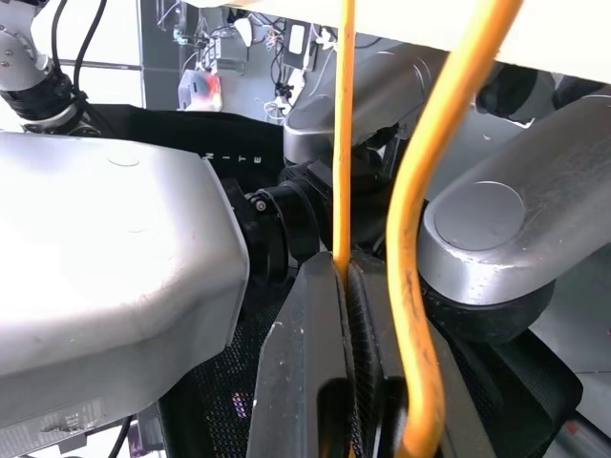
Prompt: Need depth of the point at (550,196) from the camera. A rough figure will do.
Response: 23 cm.

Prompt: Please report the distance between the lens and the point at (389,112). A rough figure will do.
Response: 45 cm.

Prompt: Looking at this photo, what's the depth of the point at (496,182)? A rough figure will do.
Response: 26 cm.

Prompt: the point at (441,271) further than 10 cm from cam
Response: Yes.

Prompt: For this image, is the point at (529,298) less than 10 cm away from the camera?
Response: No.

